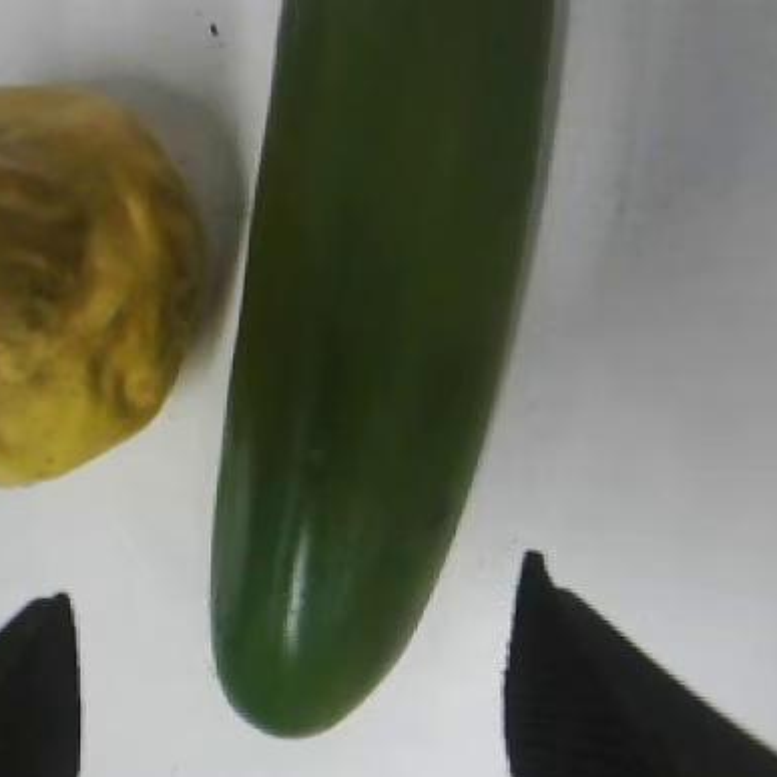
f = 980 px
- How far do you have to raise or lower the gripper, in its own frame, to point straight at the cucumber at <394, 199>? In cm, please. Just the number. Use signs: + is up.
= 4.5
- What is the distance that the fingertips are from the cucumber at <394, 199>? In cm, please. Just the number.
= 7.3
